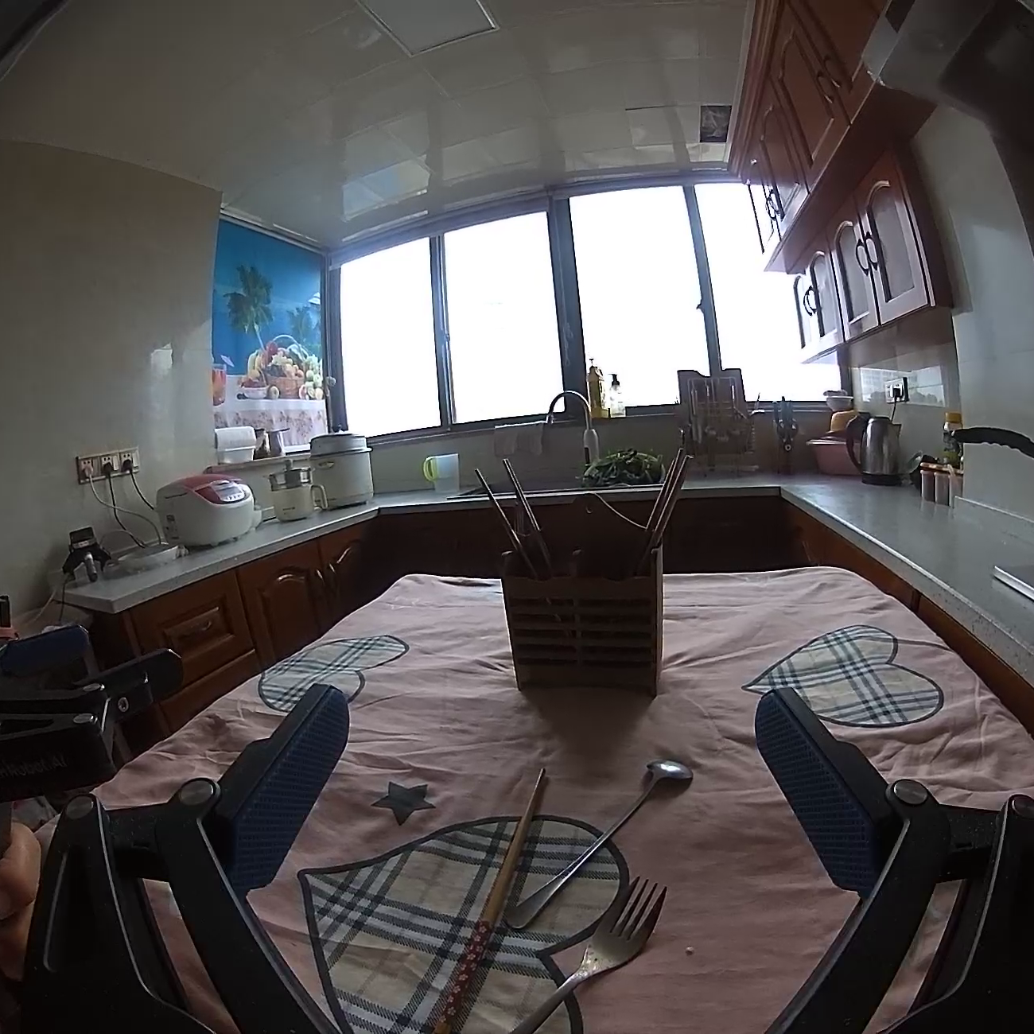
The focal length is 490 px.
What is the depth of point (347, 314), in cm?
240.4
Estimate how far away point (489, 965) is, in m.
0.176
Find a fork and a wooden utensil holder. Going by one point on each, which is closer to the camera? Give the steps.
Fork: pixel (624, 927), depth ≈ 19.5 cm
Wooden utensil holder: pixel (580, 630), depth ≈ 44.5 cm
Comparison: 19.5 < 44.5
Answer: fork
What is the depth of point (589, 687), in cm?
46.0
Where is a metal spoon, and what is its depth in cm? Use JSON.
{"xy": [522, 913], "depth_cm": 21.1}
